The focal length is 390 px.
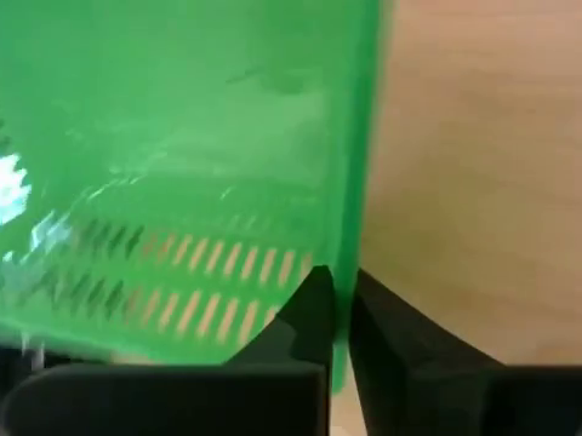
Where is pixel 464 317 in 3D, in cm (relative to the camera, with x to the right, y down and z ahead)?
(4.8, 2.8, 10.5)

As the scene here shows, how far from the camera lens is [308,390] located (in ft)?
0.116

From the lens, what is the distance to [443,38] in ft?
0.393

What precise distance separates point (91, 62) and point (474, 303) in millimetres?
163

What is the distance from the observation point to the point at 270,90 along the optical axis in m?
0.139

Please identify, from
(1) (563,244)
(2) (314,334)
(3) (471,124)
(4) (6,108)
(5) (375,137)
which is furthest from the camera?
(4) (6,108)

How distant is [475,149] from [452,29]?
39mm

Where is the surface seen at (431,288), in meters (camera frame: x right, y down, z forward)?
(0.041, 0.021, 0.114)

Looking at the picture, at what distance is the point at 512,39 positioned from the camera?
0.342ft

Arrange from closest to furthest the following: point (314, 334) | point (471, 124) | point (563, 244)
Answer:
point (314, 334)
point (563, 244)
point (471, 124)

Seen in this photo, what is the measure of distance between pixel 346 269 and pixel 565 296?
2.05 inches

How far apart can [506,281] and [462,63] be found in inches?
2.54

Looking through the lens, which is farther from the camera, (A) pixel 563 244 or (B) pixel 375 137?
(B) pixel 375 137

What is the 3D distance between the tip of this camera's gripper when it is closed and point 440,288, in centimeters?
2.9

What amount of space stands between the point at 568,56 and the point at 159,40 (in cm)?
13.0

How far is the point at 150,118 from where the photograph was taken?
15.8cm

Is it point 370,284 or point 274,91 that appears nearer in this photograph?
point 370,284

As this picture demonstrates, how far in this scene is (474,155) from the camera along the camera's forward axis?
0.109m

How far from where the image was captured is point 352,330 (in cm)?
9.3

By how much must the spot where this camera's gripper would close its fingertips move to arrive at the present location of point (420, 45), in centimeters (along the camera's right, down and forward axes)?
(2.7, -7.6, 1.7)

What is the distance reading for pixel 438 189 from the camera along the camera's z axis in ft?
0.381

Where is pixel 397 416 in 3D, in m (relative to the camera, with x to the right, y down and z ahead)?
(0.017, 0.033, 0.063)

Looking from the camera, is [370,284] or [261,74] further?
[261,74]

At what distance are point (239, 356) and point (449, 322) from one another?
0.071m

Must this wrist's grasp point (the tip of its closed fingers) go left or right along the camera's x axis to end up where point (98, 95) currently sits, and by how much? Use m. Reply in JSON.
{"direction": "left", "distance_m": 0.093}

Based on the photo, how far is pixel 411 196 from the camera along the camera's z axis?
12.2 centimetres

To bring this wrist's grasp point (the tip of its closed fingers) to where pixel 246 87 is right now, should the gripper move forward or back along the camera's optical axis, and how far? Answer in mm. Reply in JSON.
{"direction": "forward", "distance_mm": 33}
